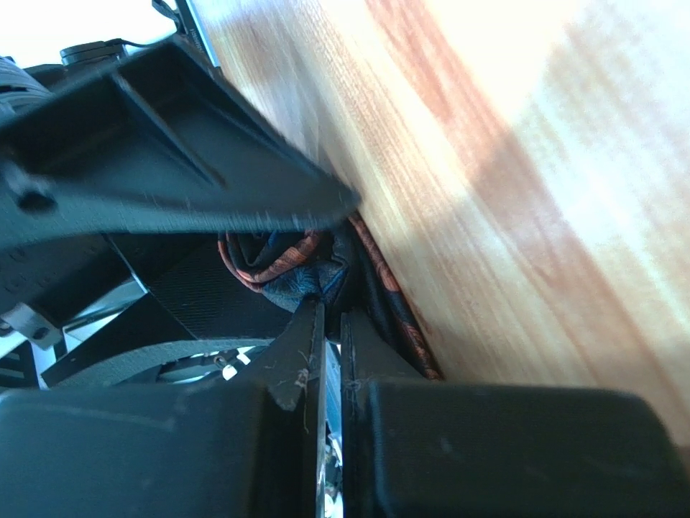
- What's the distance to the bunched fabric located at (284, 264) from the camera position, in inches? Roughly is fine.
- The camera is 6 inches from the bunched fabric located at (284, 264).
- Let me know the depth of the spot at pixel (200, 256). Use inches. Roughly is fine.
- Around 7 inches.
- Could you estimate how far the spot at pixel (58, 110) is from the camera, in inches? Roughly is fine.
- The spot at pixel (58, 110) sits about 5 inches away.
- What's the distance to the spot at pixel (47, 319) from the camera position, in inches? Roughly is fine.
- Somewhere near 7 inches.
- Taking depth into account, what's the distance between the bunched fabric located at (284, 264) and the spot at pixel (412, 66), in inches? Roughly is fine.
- Around 3 inches.
